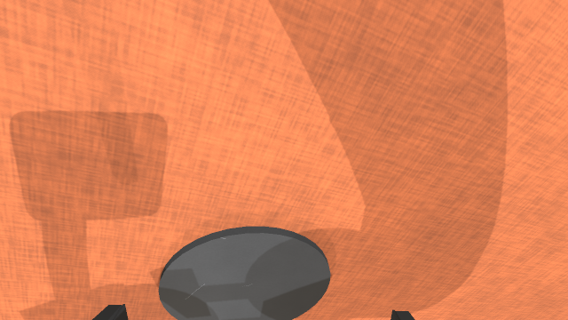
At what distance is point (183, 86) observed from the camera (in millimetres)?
95

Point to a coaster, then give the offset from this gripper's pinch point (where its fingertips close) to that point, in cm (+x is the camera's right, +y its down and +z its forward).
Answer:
(245, 276), offset (-0.9, -0.7, 2.6)

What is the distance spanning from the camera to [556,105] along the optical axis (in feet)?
0.394

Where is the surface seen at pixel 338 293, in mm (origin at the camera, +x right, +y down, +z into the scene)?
(32, 79, 179)

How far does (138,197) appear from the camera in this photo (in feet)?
0.385

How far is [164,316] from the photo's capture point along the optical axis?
16.7 centimetres

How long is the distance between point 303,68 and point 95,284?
13.9cm

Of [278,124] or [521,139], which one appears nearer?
[278,124]

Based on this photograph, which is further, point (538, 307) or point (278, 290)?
point (538, 307)

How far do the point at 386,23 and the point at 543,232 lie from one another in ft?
0.538

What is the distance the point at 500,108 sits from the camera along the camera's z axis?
117 mm

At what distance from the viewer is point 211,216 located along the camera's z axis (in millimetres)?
128

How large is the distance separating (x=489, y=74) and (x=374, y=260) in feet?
0.344

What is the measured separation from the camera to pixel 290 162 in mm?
118

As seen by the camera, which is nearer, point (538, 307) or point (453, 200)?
point (453, 200)

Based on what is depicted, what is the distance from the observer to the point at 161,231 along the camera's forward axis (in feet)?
0.425

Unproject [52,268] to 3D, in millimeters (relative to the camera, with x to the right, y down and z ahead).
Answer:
(-102, 48, 133)
